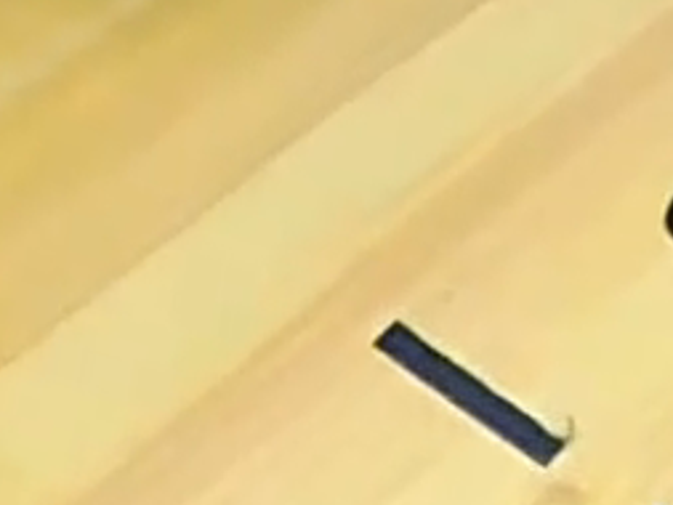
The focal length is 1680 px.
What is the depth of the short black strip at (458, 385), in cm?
47.1
